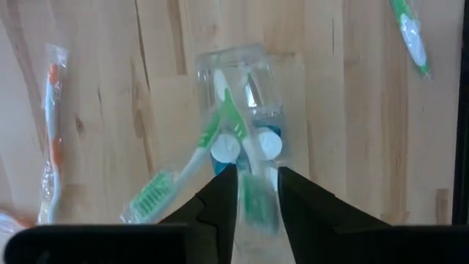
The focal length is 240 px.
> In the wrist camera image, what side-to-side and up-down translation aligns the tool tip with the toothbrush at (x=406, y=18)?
right 17.4 cm, up 8.7 cm
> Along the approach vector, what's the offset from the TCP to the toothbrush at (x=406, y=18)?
18.7 cm
